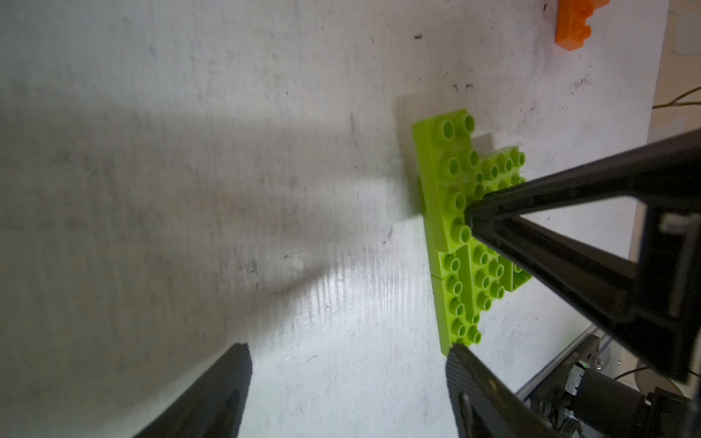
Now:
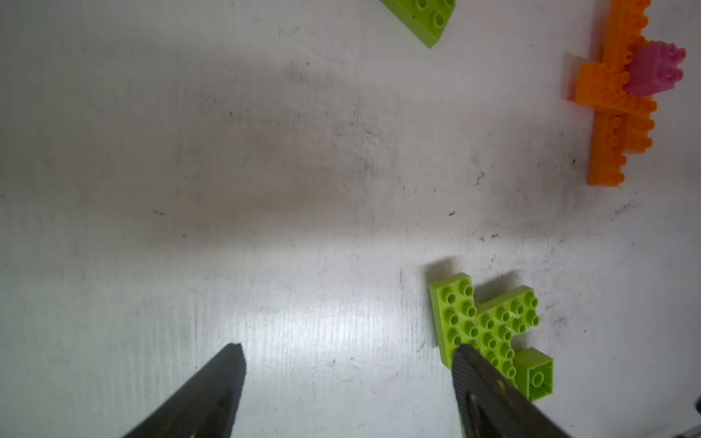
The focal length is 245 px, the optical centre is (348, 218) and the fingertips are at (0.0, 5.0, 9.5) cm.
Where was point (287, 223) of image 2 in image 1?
out of view
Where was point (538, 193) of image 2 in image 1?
[512, 39]
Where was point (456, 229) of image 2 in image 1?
[424, 64]
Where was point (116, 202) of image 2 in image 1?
out of view
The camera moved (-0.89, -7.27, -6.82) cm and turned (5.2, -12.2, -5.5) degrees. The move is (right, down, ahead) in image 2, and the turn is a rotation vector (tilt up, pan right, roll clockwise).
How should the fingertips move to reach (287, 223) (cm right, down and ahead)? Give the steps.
Same point in image 1: out of view, so can't triangulate
Depth ≈ 16.0 cm
Right of the camera = (x - centre x) · depth / focal length = (287 - 348) · 16.0 / 245 = -4.0 cm
Down from the camera = (y - centre y) · depth / focal length = (223 - 218) · 16.0 / 245 = 0.3 cm
Offset = (right, down, depth) - fingertips = (-4.0, 0.3, 16.0) - (0.0, 5.0, 9.5) = (-4.0, -4.7, 6.5) cm
If I closed now, would that point be between the fingertips? no
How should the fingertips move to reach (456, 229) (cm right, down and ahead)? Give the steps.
Same point in image 1: (424, 64)
Lens distortion: small
Corrected for the turn = (424, 64) rotated by (-5.2, 12.2, 5.5) degrees = (495, 91)
Shift in y = 91 - 229 = -138 px
Pixels from centre = 91 - 218 = -127 px
Depth = (focal length · move down - pixels from centre · move ahead) / shift = (245 · (-7.27) - (-127) · (-6.82)) / (-138) = (-1781.15 - 866.14) / (-138) = -2647.29 / (-138) = 19.2 cm
Right of the camera = (x - centre x) · depth / focal length = (456 - 348) · 19.2 / 245 = 8.5 cm
Down from the camera = (y - centre y) · depth / focal length = (229 - 218) · 19.2 / 245 = 0.9 cm
Offset = (right, down, depth) - fingertips = (8.5, 0.9, 19.2) - (0.0, 5.0, 9.5) = (8.5, -4.1, 9.7) cm
If I closed now, would that point be between the fingertips? no
